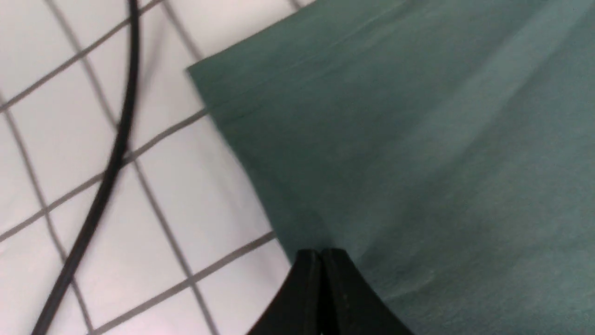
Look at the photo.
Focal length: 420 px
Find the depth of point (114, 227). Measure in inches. 5.2 inches
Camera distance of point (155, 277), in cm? 12.6 centimeters
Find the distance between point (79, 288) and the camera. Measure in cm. 13.1 centimeters
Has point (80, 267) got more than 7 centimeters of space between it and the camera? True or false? true
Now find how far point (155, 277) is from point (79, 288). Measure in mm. 25 millimeters
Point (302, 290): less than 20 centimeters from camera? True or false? true
